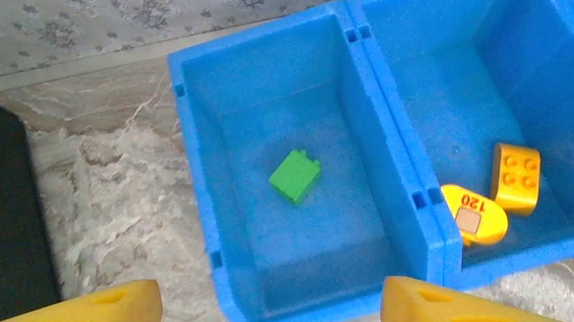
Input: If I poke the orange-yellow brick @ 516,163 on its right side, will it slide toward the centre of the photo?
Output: yes
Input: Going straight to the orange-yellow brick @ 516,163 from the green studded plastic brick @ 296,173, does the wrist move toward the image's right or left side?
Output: right
